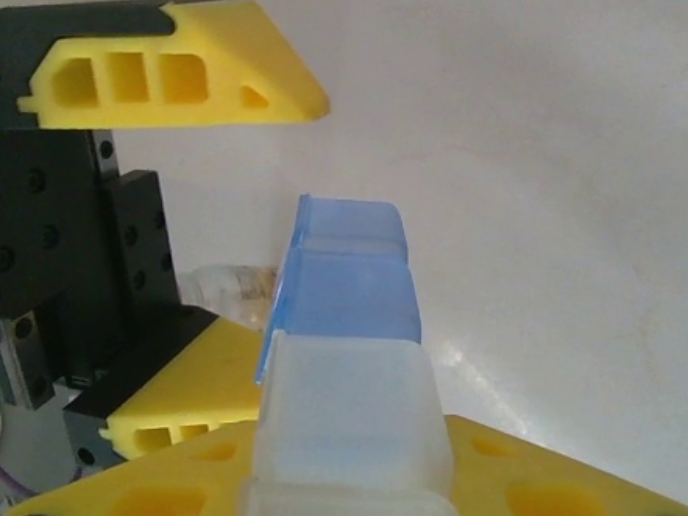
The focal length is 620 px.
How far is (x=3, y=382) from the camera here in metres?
0.18

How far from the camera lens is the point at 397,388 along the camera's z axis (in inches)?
3.01

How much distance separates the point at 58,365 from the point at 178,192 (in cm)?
35.5

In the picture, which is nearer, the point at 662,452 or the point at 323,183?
the point at 662,452

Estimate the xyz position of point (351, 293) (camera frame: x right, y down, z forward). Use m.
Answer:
(0.001, 0.006, 0.097)

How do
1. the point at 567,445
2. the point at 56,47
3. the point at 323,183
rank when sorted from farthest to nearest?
the point at 323,183 → the point at 567,445 → the point at 56,47

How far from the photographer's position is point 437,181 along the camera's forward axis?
0.34 m

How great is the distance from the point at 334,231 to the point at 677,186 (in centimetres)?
19.2

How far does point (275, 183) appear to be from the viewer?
435 millimetres

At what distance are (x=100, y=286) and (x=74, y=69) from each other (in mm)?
77

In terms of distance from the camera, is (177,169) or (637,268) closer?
(637,268)

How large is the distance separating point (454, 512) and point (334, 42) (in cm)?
37.5

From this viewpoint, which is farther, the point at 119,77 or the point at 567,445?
the point at 567,445

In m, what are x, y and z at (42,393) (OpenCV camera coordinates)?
(-0.089, 0.040, 0.182)

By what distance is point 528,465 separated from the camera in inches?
3.01

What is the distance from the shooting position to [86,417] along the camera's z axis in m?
0.17

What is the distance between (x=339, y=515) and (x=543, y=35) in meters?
0.29

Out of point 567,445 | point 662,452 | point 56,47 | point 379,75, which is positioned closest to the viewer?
point 56,47

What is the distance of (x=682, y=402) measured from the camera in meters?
0.25

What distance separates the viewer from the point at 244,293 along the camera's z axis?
36.9 cm

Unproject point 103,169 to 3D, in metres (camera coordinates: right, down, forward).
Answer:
(-0.073, -0.027, 0.185)

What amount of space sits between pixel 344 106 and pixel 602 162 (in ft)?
0.57

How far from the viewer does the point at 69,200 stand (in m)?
0.17
